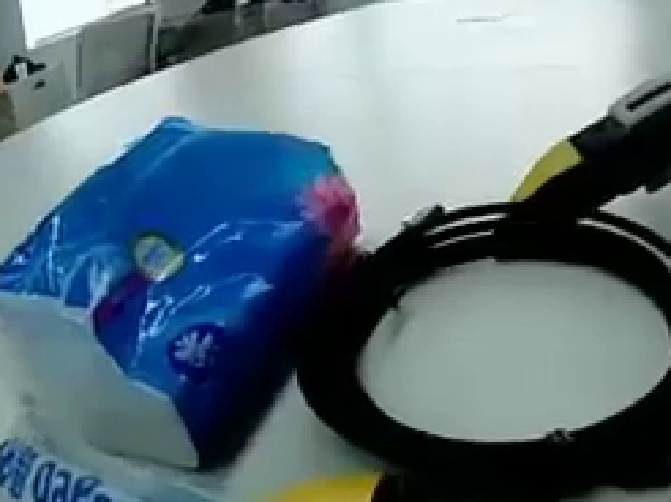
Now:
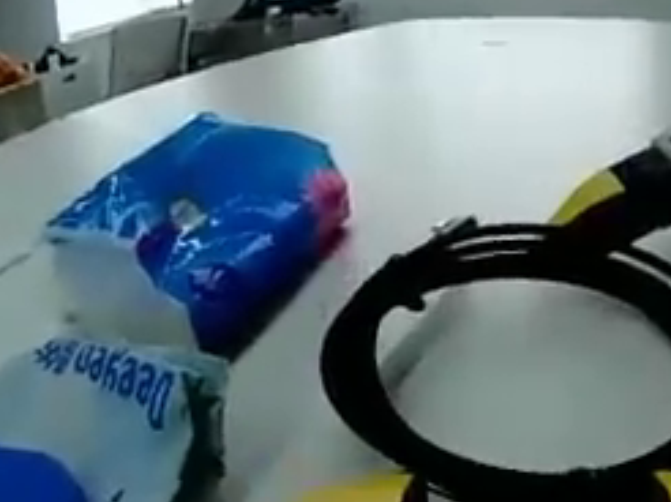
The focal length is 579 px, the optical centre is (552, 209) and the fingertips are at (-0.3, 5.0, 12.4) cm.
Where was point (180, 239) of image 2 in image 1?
[151, 294]
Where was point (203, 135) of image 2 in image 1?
[171, 145]
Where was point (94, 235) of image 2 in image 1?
[35, 302]
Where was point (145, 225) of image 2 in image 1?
[101, 282]
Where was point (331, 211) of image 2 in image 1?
[339, 230]
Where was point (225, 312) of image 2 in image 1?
[220, 393]
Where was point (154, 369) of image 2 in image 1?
out of view
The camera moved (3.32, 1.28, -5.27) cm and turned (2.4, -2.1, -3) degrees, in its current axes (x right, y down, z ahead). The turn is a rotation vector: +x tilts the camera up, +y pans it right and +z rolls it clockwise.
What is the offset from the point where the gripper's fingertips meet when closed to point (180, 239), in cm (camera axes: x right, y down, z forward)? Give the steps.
Match in image 1: (151, 294)
Lens distortion: too large to triangulate
Estimated depth ~ 19.7 cm
Right of the camera ~ -14.9 cm
Down from the camera ~ 1.2 cm
From the fingertips = (right, down, depth) - fingertips = (-14.9, 1.2, 19.7) - (-0.3, 5.0, 12.4) = (-14.6, -3.8, 7.3) cm
Would closing now pinch that exact spot? no
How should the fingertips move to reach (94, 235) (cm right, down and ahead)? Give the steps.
Match in image 1: (35, 302)
Lens distortion: too large to triangulate
Estimated depth ~ 16.8 cm
Right of the camera ~ -17.4 cm
Down from the camera ~ 1.0 cm
From the fingertips = (right, down, depth) - fingertips = (-17.4, 1.0, 16.8) - (-0.3, 5.0, 12.4) = (-17.1, -4.0, 4.4) cm
Would closing now pinch that exact spot? no
